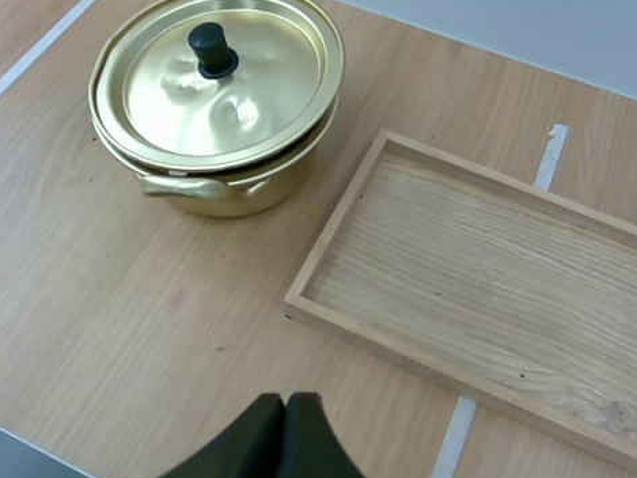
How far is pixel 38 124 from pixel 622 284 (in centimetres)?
46.7

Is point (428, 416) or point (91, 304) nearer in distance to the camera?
point (428, 416)

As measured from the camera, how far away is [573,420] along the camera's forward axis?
29.5 centimetres

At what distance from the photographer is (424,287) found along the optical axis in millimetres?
355

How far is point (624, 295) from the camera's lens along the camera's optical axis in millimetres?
348

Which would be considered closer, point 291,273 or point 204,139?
point 204,139

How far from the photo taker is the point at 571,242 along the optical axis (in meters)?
0.37

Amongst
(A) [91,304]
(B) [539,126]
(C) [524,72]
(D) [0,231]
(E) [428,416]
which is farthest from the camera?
(C) [524,72]

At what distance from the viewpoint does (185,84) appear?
1.178 ft

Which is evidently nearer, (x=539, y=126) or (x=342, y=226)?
(x=342, y=226)

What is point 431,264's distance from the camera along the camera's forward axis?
0.36 m

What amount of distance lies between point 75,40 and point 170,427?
14.37 inches

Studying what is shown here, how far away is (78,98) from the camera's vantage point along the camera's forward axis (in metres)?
0.46

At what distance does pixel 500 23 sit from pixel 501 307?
29.0 centimetres

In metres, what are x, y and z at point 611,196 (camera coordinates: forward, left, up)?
(0.398, -0.229, 0.034)

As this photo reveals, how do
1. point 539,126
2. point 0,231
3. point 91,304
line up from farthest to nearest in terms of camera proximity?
point 539,126 → point 0,231 → point 91,304

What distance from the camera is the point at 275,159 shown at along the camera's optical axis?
0.34m

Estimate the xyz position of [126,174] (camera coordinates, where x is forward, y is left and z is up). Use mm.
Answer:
(420, 147, 49)

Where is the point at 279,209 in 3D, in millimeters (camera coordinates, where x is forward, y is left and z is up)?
(400, 29, 21)

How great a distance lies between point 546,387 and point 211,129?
0.27 metres

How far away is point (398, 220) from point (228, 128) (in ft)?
0.44

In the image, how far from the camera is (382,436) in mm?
315

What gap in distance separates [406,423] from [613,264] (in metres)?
0.19
